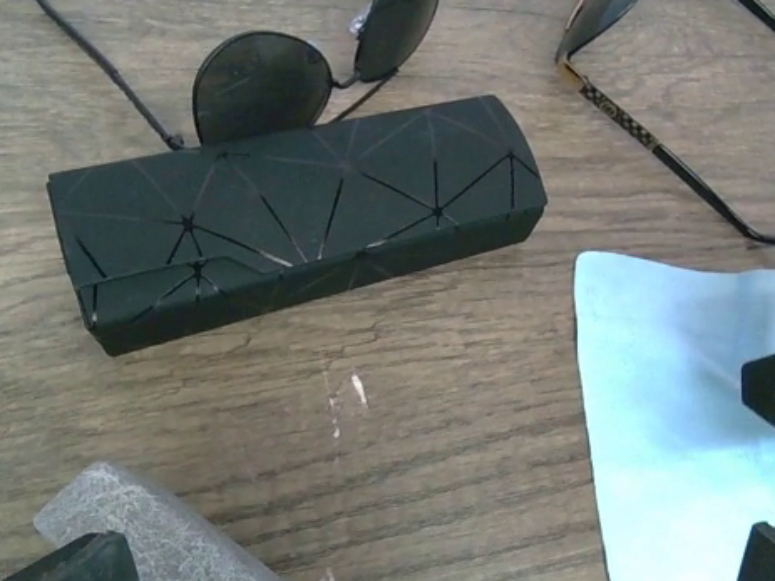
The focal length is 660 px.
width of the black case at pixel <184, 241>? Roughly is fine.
2 inches
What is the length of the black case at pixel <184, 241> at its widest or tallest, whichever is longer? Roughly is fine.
6 inches
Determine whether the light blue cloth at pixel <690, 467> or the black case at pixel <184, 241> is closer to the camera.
the black case
